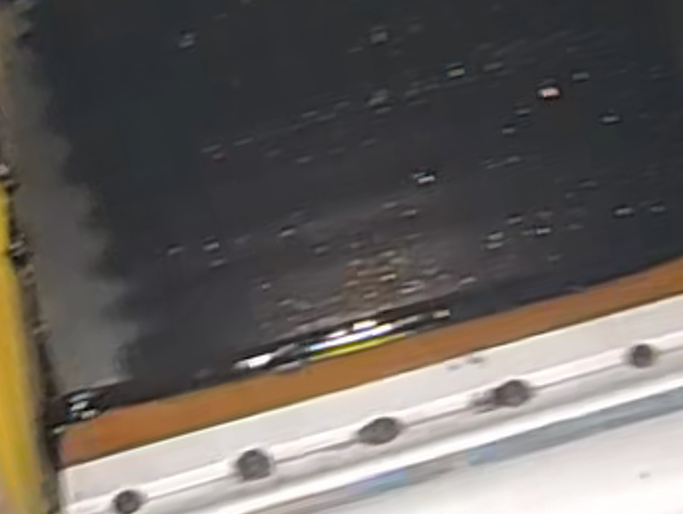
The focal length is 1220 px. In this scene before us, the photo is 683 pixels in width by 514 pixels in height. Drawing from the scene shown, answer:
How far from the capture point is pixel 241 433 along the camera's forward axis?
0.464 meters

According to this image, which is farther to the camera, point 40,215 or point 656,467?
point 40,215

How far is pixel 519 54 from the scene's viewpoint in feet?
1.708

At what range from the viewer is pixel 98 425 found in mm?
476

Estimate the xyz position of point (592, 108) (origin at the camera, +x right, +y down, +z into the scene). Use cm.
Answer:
(10.7, -6.4, 51.6)

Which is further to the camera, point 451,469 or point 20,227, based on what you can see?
point 20,227

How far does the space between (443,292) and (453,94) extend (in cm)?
8.8

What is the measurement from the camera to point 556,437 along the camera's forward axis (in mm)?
437

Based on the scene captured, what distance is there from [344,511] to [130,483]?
0.083m

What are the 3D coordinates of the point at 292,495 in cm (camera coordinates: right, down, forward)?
(-1.7, 8.6, 44.2)

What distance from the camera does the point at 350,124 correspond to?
0.520 meters

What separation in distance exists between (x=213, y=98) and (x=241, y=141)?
0.072 ft

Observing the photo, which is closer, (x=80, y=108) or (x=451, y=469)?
(x=451, y=469)

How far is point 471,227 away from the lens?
1.659 ft

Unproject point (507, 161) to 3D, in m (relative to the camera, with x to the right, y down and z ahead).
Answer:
(0.070, -0.040, 0.512)

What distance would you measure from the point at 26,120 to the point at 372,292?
6.16 inches

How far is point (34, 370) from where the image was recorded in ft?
1.644

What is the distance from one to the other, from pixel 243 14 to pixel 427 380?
0.179 metres

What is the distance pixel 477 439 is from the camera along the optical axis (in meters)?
0.442

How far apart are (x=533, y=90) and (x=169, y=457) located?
0.704 feet

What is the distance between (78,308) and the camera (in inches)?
19.43
